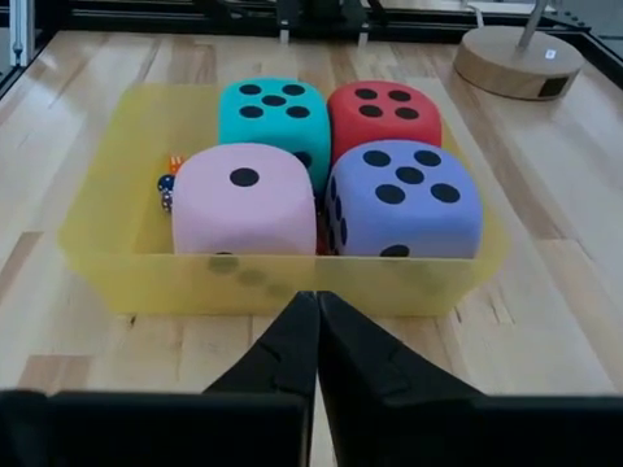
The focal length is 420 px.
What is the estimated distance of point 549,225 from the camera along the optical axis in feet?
1.20

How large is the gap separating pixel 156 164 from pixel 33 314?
6.44 inches

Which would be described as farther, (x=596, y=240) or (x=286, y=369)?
(x=596, y=240)

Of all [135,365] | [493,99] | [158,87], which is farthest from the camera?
[493,99]

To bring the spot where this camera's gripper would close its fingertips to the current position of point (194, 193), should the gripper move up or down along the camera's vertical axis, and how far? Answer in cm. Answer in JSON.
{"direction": "up", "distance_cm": 4.1}

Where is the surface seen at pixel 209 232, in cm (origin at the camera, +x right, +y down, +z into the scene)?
(-5.4, 0.0, 22.0)

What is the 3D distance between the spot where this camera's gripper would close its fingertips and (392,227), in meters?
0.14

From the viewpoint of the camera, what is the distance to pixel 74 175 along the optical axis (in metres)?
0.35

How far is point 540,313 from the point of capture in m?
0.30

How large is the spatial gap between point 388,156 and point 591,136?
0.32 meters

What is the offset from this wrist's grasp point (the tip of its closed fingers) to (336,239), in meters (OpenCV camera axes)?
(0.014, -0.015, 0.163)

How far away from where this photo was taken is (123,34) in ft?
1.82

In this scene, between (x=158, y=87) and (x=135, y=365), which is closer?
(x=135, y=365)

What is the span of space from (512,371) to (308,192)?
16.7 centimetres

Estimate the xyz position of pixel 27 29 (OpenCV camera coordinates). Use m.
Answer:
(-0.339, -0.245, 0.475)

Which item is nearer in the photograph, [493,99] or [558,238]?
[558,238]

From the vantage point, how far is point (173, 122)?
35.9 cm

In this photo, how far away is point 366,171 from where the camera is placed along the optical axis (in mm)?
256

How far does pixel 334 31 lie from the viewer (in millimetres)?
575

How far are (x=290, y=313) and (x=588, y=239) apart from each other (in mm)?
352

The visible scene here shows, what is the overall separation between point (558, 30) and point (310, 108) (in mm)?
520

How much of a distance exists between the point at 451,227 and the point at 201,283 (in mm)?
144

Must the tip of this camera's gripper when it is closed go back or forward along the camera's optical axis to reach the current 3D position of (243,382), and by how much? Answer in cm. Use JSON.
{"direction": "back", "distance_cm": 5.0}

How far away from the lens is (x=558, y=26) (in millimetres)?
639

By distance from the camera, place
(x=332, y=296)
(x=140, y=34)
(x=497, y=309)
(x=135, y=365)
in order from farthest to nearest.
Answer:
1. (x=140, y=34)
2. (x=497, y=309)
3. (x=135, y=365)
4. (x=332, y=296)

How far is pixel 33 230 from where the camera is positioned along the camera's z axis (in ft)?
0.99

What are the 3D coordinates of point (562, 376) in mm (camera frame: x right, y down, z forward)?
(152, 88, 269)
